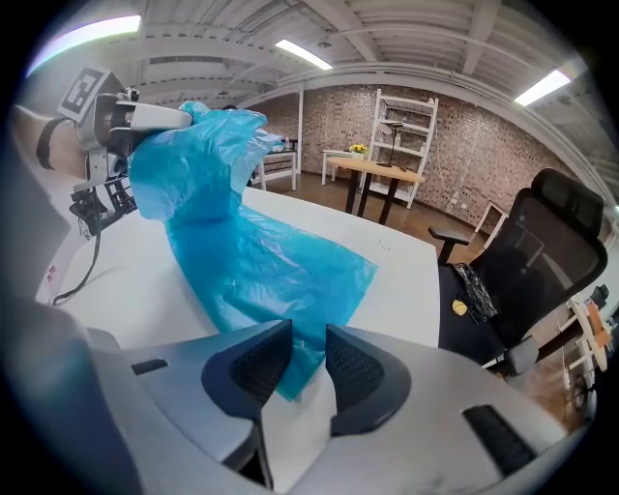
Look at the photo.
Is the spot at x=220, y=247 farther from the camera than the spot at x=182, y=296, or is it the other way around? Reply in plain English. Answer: Of the spot at x=220, y=247 and the spot at x=182, y=296, the more remote from the camera is the spot at x=220, y=247.
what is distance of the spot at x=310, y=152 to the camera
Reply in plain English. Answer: From the lens, the spot at x=310, y=152 is about 3.56 m away.
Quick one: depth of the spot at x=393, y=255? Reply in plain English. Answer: The scene depth at the spot at x=393, y=255 is 0.18 m.
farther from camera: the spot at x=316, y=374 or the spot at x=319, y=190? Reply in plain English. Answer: Comparing how far the spot at x=316, y=374 and the spot at x=319, y=190 are from the camera, the farther is the spot at x=319, y=190.
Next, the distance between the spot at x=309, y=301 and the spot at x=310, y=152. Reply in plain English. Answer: As the crow flies, the spot at x=309, y=301 to the spot at x=310, y=152 is 4.39 m.
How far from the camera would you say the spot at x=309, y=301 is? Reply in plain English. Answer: The range from the camera to the spot at x=309, y=301 is 0.13 m.
